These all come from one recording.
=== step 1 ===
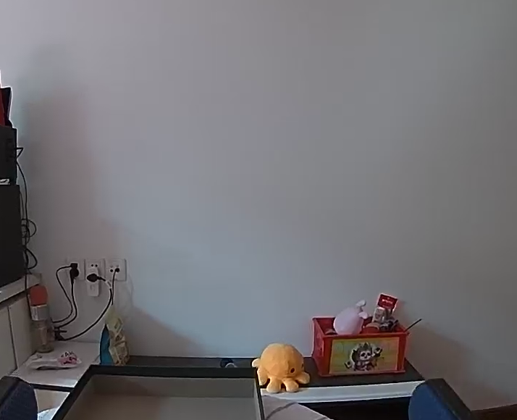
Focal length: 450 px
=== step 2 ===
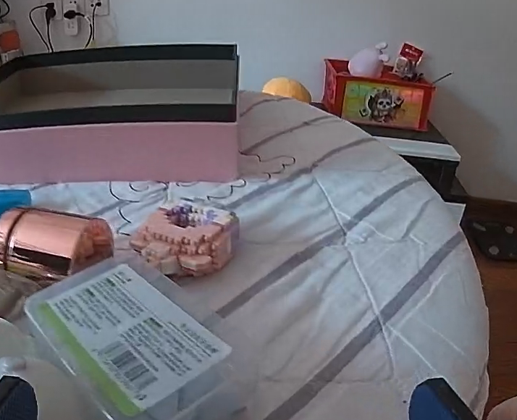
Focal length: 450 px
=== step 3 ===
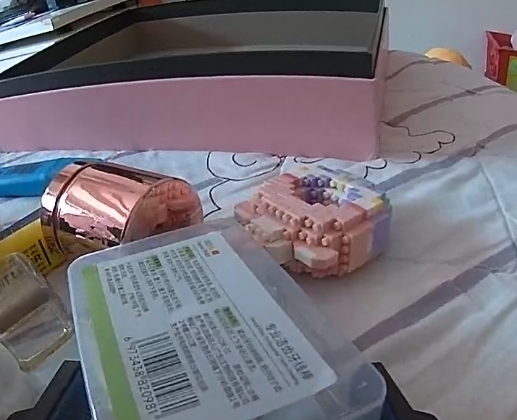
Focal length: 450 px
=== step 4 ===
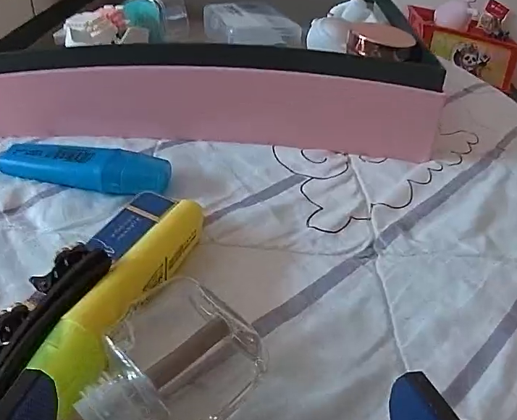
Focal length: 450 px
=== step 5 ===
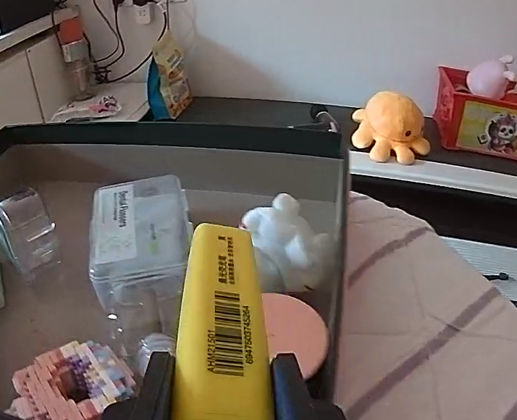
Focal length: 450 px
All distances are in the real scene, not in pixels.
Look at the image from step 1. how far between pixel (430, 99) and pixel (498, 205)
0.55 meters.

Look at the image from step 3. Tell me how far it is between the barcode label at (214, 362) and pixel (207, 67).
0.18 meters.

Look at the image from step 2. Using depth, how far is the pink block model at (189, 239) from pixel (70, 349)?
0.09 meters.

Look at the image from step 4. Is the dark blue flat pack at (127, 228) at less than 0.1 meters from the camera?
No.

